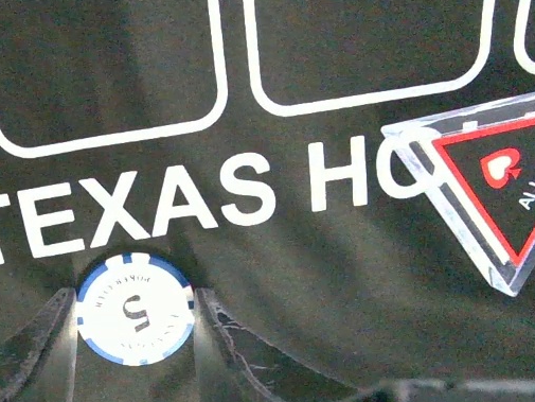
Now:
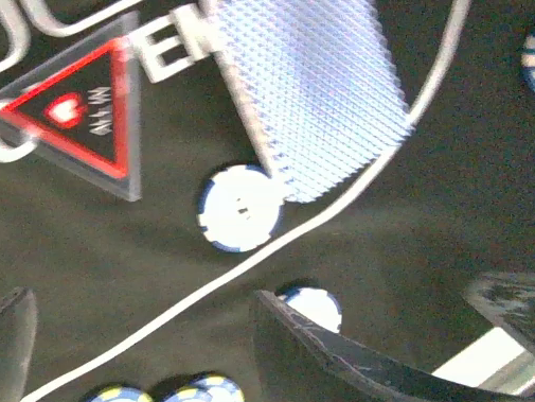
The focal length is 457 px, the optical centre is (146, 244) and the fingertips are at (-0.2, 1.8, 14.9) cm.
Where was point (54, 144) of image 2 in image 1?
[461, 199]
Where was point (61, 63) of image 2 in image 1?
[524, 110]
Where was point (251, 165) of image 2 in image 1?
out of view
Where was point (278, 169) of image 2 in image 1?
out of view
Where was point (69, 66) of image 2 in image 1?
[531, 116]
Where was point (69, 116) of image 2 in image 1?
[501, 174]
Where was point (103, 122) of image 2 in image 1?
out of view
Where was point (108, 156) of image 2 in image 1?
[511, 234]
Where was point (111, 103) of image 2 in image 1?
out of view
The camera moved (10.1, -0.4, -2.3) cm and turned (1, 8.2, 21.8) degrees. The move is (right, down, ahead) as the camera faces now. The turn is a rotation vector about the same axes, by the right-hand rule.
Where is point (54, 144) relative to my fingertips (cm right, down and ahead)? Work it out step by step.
Same point in image 1: (461, 199)
Lens distortion: small
Corrected for the turn = (461, 199) rotated by (-1, -8.2, -21.8) degrees = (340, 117)
Disparity in x = 340 - 54 = 286 px
Pixels from centre = 340 - 146 = 194 px
Depth = (focal length * move right - pixels from centre * move ahead) / disparity = (457 * 10.1 - 194 * (-2.3)) / 286 = (4615.7 - (-446.2)) / 286 = 5061.9 / 286 = 17.7 cm
Right of the camera = (x - centre x) * depth / focal length = (54 - 146) * 17.7 / 457 = -3.6 cm
Down from the camera = (y - centre y) * depth / focal length = (144 - 244) * 17.7 / 457 = -3.9 cm
From the fingertips = (right, down, depth) - fingertips = (-3.6, -3.9, 17.7) - (-0.2, 1.8, 14.9) = (-3.4, -5.7, 2.8) cm
If I closed now, would that point be between the fingertips? no
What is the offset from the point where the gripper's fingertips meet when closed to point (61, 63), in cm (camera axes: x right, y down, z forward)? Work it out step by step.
Same point in image 1: (524, 110)
Lens distortion: small
Corrected for the turn = (524, 110) rotated by (-1, -8.2, -21.8) degrees = (359, 23)
Disparity in x = 359 - 61 = 298 px
Pixels from centre = 359 - 146 = 213 px
Depth = (focal length * move right - pixels from centre * move ahead) / disparity = (457 * 10.1 - 213 * (-2.3)) / 298 = (4615.7 - (-489.9)) / 298 = 5105.6 / 298 = 17.1 cm
Right of the camera = (x - centre x) * depth / focal length = (61 - 146) * 17.1 / 457 = -3.2 cm
Down from the camera = (y - centre y) * depth / focal length = (63 - 244) * 17.1 / 457 = -6.8 cm
From the fingertips = (right, down, depth) - fingertips = (-3.2, -6.8, 17.1) - (-0.2, 1.8, 14.9) = (-3.0, -8.6, 2.2) cm
If I closed now, would that point be between the fingertips? no
